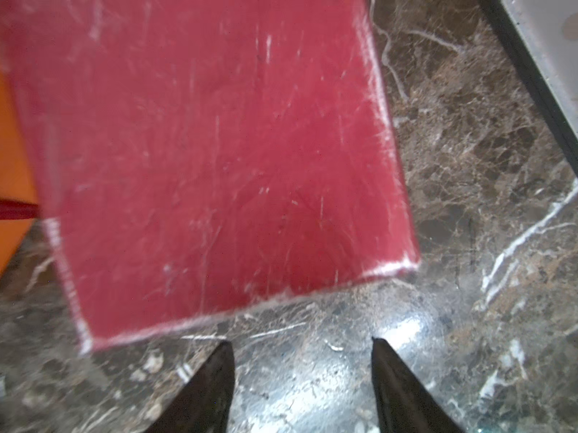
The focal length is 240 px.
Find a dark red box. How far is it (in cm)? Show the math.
Pixel: (212, 161)
Edge pixels: (34, 176), (383, 89)
Size in the image = √((383 − 34)² + (176 − 89)²) = 360 px
Actual size ≈ 12.5 cm
Depth = focal length × actual size / size in the image = 240 × 12.5 / 360 = 8.3 cm
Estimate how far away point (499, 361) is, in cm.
16.7
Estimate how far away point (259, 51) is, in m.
0.081
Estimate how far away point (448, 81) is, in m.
0.156
